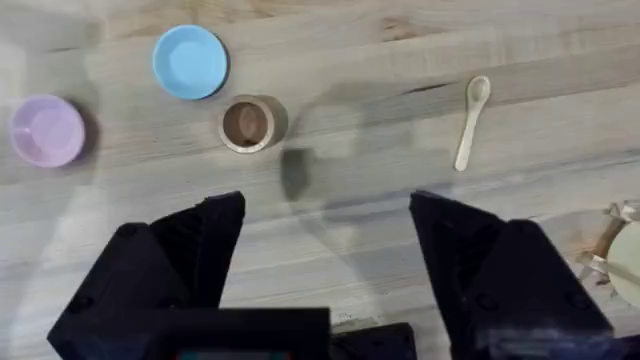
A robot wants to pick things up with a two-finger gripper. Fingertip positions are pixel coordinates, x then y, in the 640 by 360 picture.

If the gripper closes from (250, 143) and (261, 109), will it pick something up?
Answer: No

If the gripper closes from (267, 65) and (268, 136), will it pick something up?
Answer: No

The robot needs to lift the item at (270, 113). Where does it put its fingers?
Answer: [[250, 161], [258, 88]]

